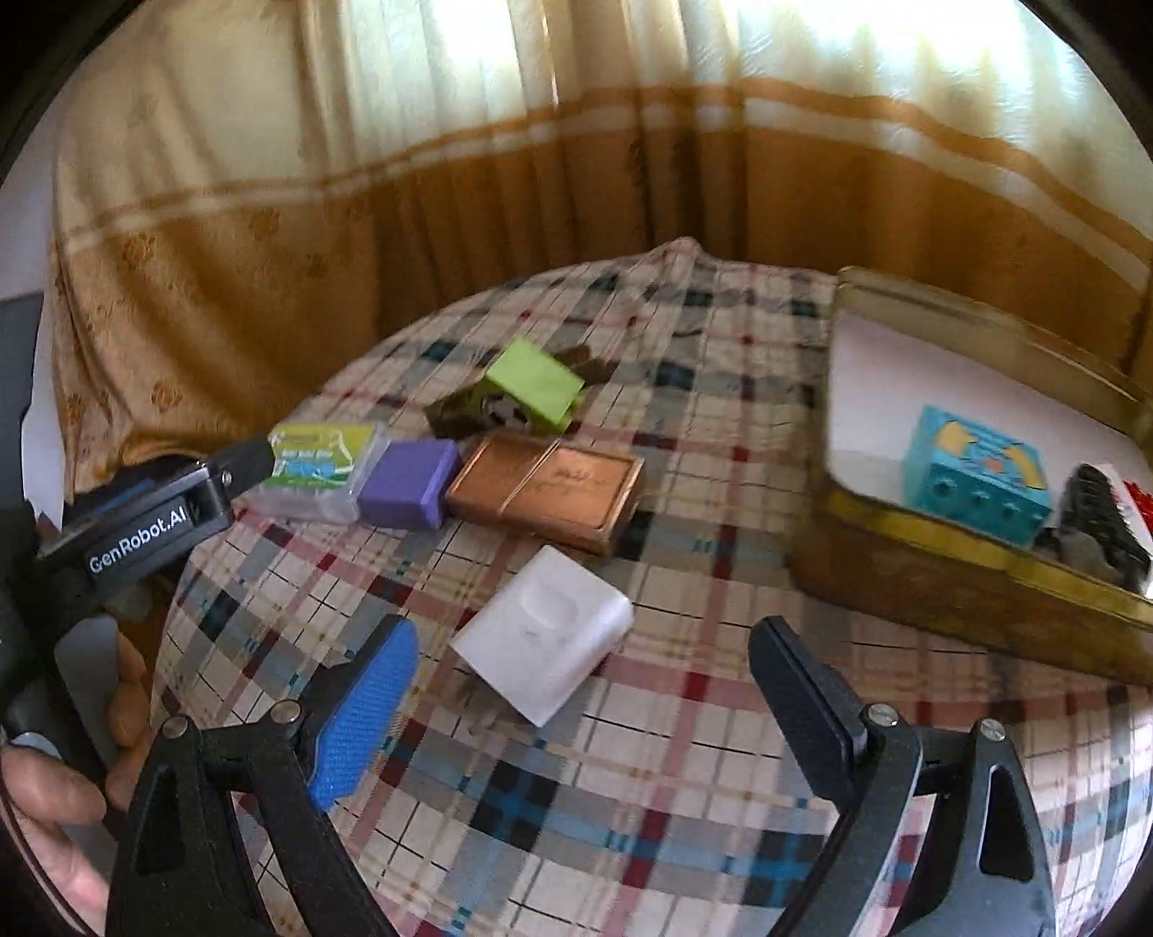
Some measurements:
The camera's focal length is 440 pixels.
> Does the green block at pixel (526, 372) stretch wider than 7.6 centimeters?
Nope
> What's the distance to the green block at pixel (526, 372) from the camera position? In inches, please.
7.3 inches
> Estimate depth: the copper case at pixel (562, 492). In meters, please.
0.166 meters
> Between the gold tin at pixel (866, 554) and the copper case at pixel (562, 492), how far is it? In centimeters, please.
10.8 centimeters
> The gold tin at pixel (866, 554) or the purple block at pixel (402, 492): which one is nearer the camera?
The gold tin
